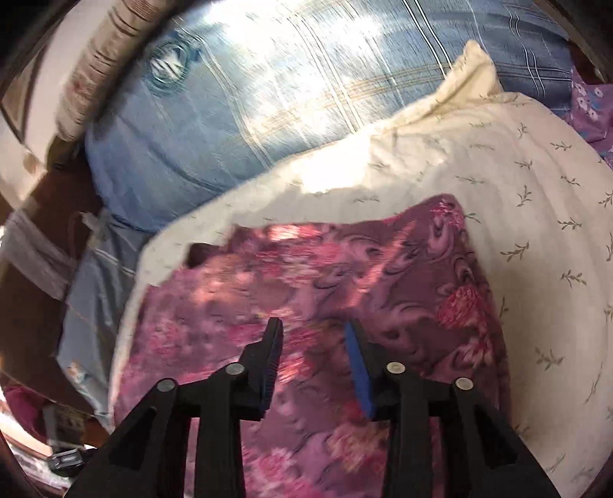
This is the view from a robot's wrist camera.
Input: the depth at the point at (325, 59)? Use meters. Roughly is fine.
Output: 0.23 m
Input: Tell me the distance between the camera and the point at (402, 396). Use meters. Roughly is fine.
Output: 0.06 m
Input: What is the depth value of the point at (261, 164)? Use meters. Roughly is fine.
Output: 0.36 m
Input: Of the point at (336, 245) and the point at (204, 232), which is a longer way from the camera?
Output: the point at (204, 232)
